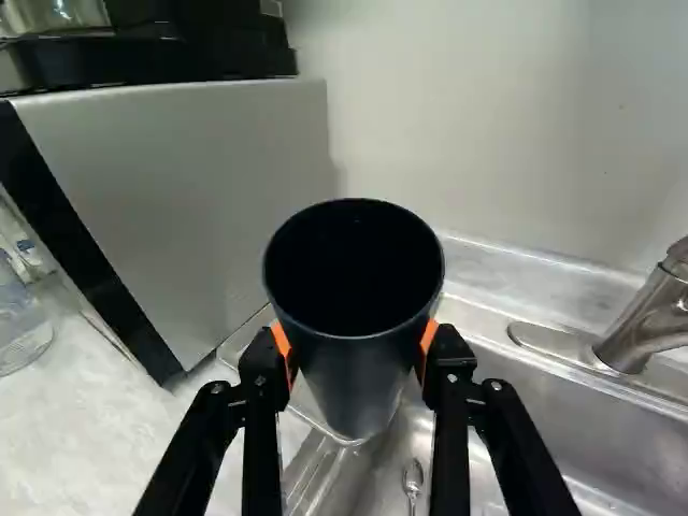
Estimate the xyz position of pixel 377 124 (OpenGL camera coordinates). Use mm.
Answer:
(41, 251, -444)

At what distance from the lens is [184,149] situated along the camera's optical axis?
241mm

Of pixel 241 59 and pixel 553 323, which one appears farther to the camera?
pixel 553 323

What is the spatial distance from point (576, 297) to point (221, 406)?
1.661 feet

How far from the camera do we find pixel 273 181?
35.1cm

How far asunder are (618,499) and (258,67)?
790 mm

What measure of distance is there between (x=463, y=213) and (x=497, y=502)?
46.8 cm

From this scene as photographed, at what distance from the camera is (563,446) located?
38.2 cm

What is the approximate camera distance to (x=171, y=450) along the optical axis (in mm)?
93

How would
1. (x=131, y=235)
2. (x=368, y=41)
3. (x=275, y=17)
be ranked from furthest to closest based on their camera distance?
(x=368, y=41), (x=275, y=17), (x=131, y=235)

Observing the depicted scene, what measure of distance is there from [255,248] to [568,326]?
1.658 feet

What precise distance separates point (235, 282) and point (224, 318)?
0.052 m

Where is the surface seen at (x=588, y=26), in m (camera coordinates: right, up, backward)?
(0.264, 0.273, -0.272)

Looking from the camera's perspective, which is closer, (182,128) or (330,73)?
(182,128)

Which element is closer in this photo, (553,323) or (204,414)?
(204,414)

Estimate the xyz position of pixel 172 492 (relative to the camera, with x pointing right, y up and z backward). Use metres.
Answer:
(-0.058, -0.072, -0.080)

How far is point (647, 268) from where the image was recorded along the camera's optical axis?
0.360 m

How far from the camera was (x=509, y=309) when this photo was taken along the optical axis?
0.442 metres

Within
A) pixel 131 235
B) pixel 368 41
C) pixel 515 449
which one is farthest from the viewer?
pixel 368 41

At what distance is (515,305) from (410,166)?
308mm

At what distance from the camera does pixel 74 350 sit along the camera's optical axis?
1.237ft

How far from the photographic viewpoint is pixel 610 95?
29.3 cm

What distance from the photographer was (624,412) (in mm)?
322
